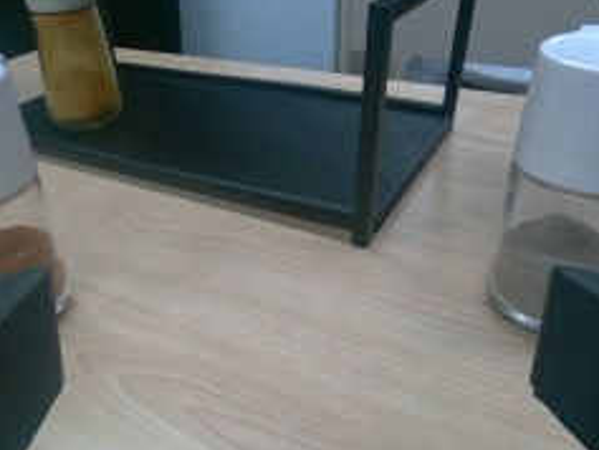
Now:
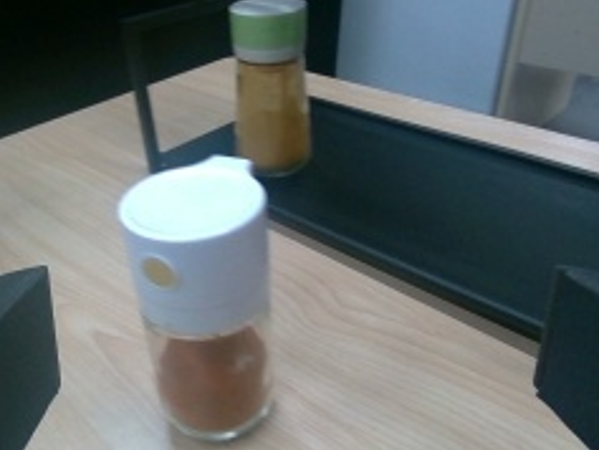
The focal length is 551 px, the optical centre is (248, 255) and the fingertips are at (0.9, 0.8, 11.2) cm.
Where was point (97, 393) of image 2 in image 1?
out of view
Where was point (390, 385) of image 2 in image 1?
[185, 272]
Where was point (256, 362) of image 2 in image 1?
[41, 251]
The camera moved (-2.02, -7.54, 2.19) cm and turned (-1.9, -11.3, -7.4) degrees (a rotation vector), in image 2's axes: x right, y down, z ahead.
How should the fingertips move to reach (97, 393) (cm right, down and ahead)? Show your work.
Same point in image 1: out of view, so can't triangulate
Depth ≈ 32.0 cm
Right of the camera = (x − centre x) × depth / focal length = (97 − 248) × 32.0 / 551 = -8.8 cm
Down from the camera = (y − centre y) × depth / focal length = (393 − 255) × 32.0 / 551 = 8.0 cm
Offset = (right, down, depth) − fingertips = (-8.8, 8.0, 32.0) − (0.9, 0.8, 11.2) = (-9.7, 7.2, 20.8) cm
Would closing now pinch that exact spot? no
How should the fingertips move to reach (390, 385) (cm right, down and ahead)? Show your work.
Same point in image 1: (185, 272)
Lens distortion: small
Without the rotation = (185, 272) rotated by (1.9, 11.3, 7.4) degrees = (293, 252)
Disparity in y = 252 − 385 = -133 px
Pixels from centre = 252 − 255 = -3 px
Depth = (focal length × move down − pixels from centre × move ahead) / disparity = (551 × (-7.54) − (-3) × 2.19) / (-133) = (-4154.54 − (-6.57)) / (-133) = -4147.97 / (-133) = 31.2 cm
Right of the camera = (x − centre x) × depth / focal length = (390 − 248) × 31.2 / 551 = 8.0 cm
Down from the camera = (y − centre y) × depth / focal length = (385 − 255) × 31.2 / 551 = 7.4 cm
Offset = (right, down, depth) − fingertips = (8.0, 7.4, 31.2) − (0.9, 0.8, 11.2) = (7.1, 6.6, 20.0) cm
Would closing now pinch that exact spot? no
